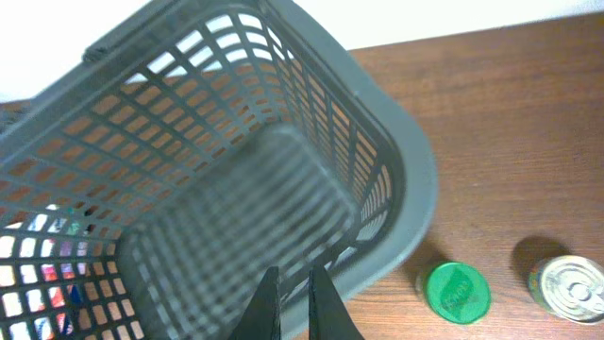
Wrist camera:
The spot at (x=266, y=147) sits 496 mm from the camera.
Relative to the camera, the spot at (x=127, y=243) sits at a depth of 490 mm.
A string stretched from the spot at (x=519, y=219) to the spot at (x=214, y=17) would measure 459 mm.
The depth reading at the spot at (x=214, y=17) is 297 mm.
